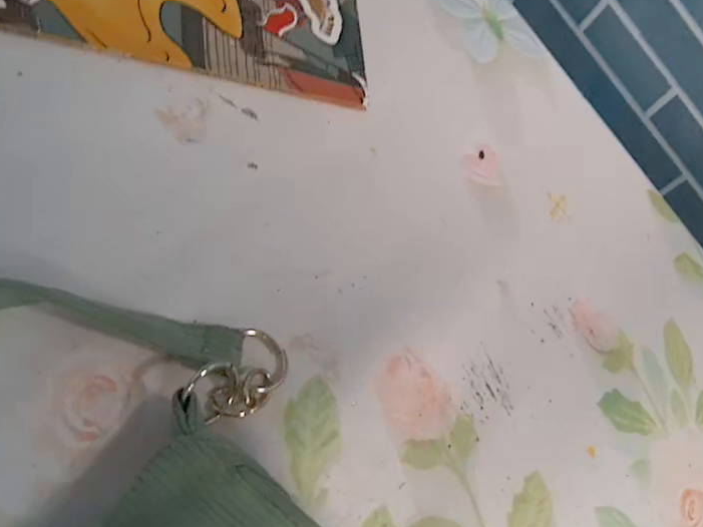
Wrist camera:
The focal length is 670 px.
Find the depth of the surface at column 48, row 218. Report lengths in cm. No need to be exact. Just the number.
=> 33
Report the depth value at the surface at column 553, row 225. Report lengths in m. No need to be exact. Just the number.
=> 0.47
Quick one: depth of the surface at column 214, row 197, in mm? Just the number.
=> 368
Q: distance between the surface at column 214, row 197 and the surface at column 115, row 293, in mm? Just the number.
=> 67
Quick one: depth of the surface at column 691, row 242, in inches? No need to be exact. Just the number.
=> 21
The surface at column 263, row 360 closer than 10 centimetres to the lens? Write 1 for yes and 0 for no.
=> 0
